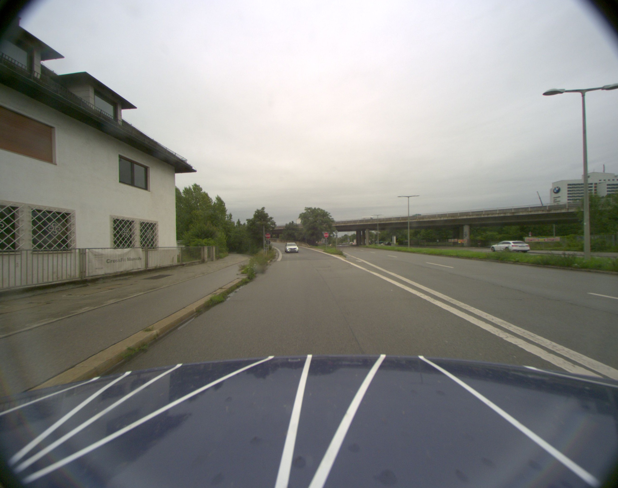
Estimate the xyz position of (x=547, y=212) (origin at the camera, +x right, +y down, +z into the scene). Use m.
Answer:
(45.58, -6.57, 41.63)

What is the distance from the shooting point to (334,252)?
2594 cm

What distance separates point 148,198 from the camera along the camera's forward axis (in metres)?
12.1

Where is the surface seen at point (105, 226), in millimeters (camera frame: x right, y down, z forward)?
(-9281, -927, 9847)

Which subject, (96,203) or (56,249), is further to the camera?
(96,203)

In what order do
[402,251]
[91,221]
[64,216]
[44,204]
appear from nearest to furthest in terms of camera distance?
[44,204]
[64,216]
[91,221]
[402,251]

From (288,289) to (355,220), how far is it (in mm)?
66219

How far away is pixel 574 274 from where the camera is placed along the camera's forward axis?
890 centimetres

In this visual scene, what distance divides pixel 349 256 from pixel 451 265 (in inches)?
430

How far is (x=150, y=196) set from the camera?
12.3 meters

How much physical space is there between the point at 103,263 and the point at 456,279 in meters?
13.4

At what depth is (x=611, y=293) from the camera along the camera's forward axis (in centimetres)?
609

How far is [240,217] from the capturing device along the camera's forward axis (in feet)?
229

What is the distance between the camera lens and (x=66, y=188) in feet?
27.5

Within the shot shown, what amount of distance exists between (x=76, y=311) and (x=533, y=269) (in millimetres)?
17362

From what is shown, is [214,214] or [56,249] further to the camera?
[214,214]

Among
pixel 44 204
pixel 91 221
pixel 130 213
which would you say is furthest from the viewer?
pixel 130 213

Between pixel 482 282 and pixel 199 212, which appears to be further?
pixel 199 212

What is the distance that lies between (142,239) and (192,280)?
5050mm

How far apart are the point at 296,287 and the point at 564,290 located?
28.1 ft

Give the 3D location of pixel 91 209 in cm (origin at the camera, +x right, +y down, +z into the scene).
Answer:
(-935, -158, 926)

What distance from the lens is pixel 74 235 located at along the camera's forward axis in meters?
8.64

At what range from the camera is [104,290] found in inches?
281
